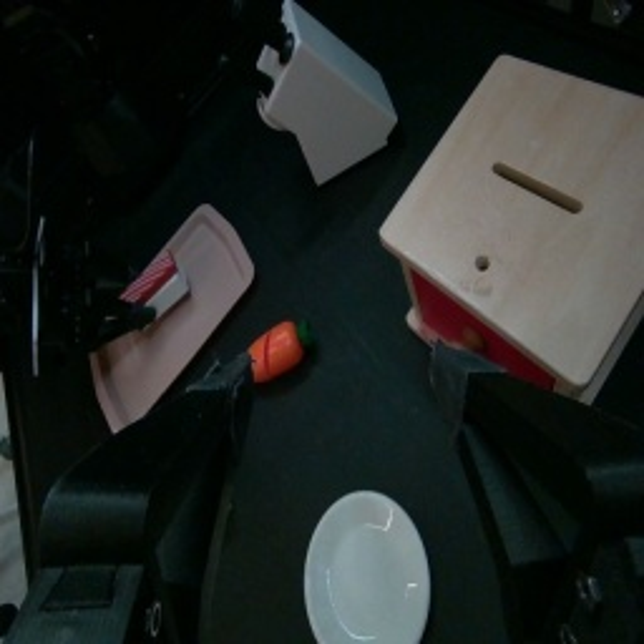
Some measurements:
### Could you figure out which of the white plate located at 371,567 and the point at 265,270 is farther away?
The point at 265,270

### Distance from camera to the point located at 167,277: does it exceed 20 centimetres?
Yes

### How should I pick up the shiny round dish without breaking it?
Grip its rim gently.

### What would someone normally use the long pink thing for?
Holding or carrying small items.

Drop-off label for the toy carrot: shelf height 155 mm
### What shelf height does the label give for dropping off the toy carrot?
The label gives a shelf height of 155 mm.

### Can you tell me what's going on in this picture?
A black gripper is over a dark table with a toy carrot, a white dish, a pink tray, a white object and a wooden box with a slot in its top.

